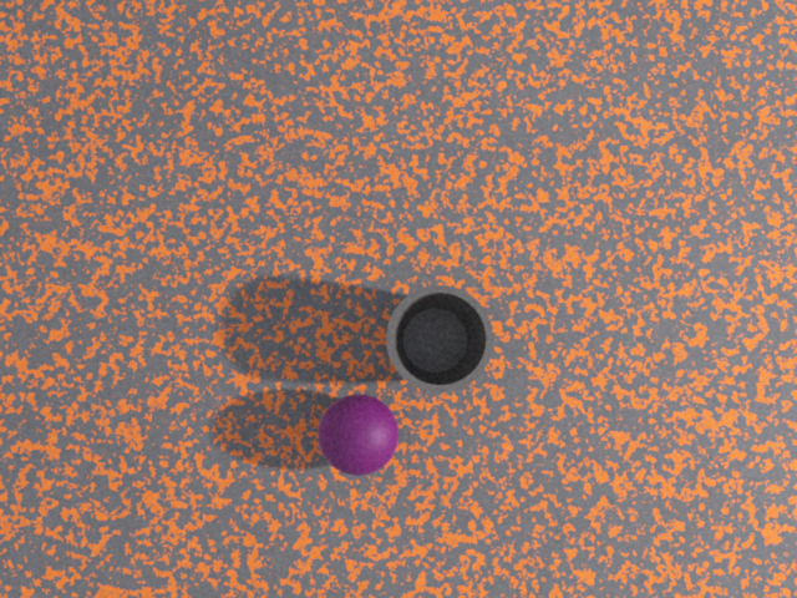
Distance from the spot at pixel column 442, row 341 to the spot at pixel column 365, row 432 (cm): 7.3
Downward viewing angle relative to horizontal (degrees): 86
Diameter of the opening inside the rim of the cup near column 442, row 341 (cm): 4.6
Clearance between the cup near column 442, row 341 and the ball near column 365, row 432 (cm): 1.8
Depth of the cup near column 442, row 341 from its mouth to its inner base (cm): 4.8
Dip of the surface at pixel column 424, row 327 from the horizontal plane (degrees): 0
